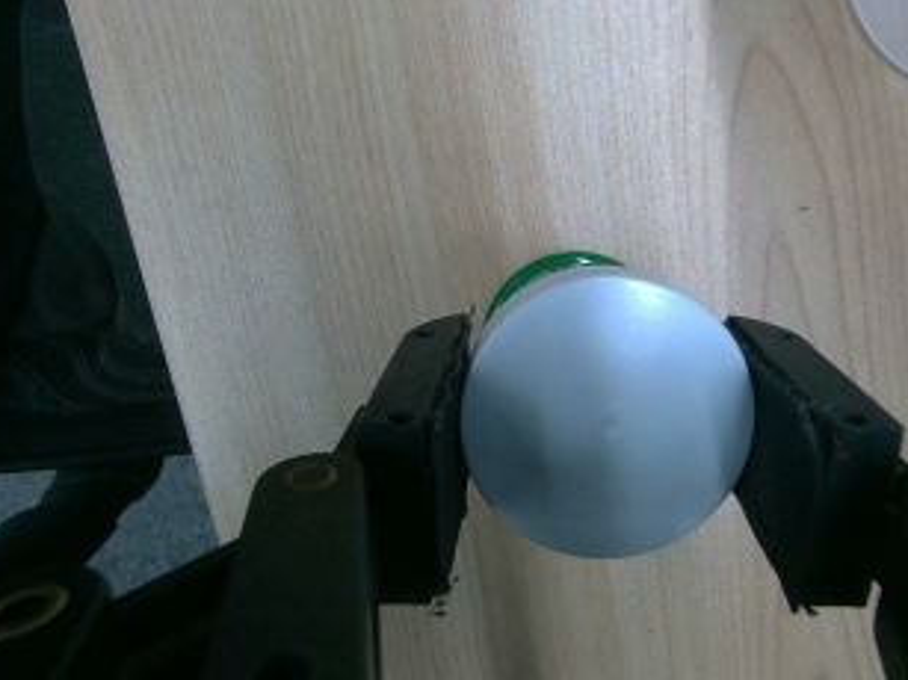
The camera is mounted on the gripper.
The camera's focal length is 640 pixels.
the small round container depth value	8.4 cm
gripper opening for the small round container	3.9 cm
